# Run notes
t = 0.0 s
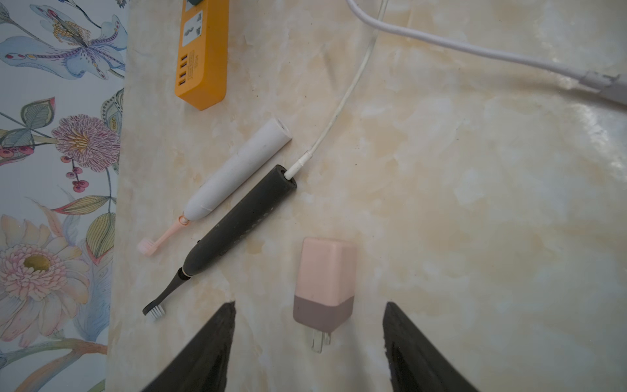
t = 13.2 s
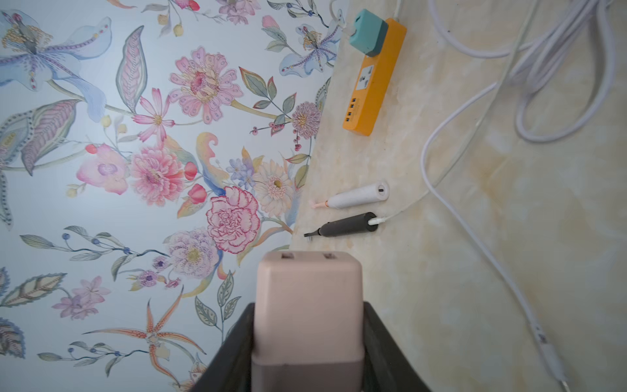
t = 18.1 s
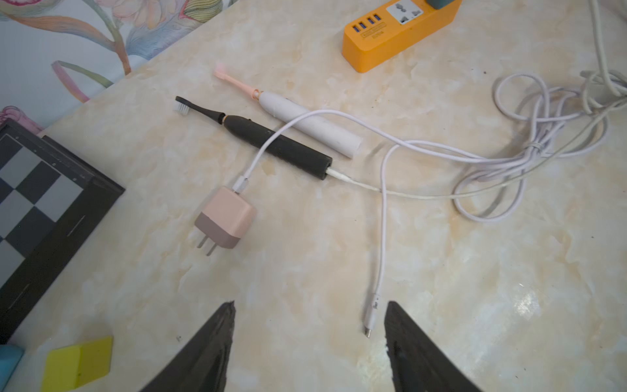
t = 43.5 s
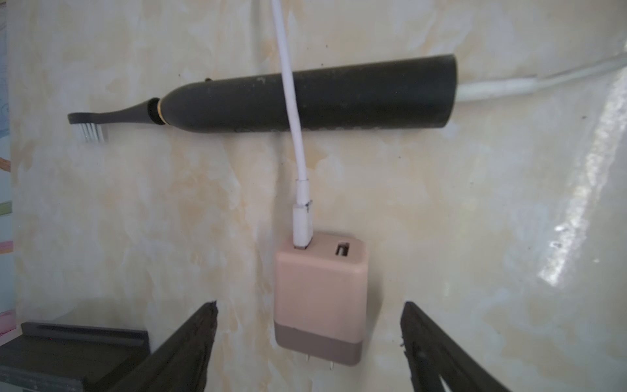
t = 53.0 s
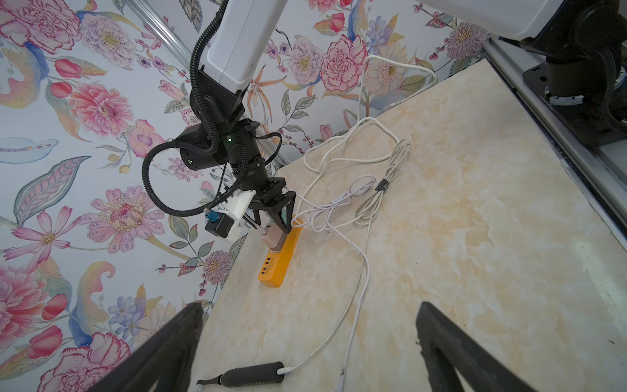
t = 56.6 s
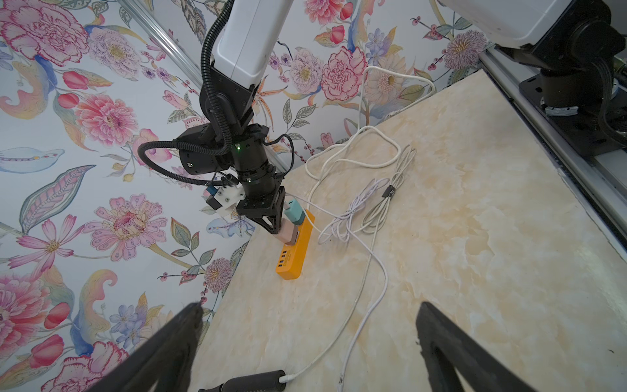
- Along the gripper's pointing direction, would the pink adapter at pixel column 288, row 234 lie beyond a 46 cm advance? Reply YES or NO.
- NO
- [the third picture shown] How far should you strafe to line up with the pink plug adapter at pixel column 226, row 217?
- left 8.0 cm
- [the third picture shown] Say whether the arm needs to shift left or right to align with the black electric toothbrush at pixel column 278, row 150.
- left
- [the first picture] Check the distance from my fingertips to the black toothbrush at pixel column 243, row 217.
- 10.8 cm
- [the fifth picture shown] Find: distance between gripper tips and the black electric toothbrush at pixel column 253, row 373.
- 34.3 cm
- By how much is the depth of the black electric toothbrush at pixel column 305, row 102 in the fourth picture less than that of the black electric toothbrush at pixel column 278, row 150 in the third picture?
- 14.6 cm
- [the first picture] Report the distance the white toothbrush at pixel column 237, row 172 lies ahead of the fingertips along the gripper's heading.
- 12.2 cm
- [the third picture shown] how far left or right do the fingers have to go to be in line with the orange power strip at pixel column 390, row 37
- right 9.5 cm
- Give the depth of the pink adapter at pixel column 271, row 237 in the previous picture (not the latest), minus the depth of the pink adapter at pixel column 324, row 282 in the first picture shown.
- 34.3 cm
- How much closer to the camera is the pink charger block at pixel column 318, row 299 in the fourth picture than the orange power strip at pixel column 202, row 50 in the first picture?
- 14.7 cm
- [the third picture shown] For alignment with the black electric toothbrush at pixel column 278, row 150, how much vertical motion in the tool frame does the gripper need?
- up 1.9 cm
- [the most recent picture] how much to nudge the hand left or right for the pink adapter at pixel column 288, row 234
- left 4.8 cm
